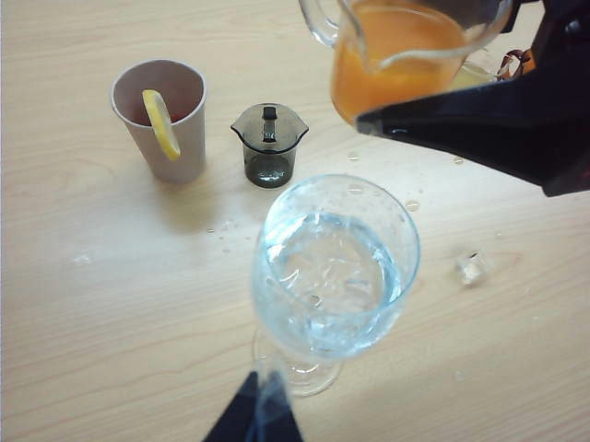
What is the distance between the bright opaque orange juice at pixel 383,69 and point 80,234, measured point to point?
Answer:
~32.3 cm
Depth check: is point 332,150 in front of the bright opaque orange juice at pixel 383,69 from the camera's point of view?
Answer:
Nope.
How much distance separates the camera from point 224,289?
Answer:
I'd estimate 36.1 cm.
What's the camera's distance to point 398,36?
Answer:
Looks like 14.9 cm.
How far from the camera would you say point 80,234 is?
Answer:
Approximately 37.4 cm.
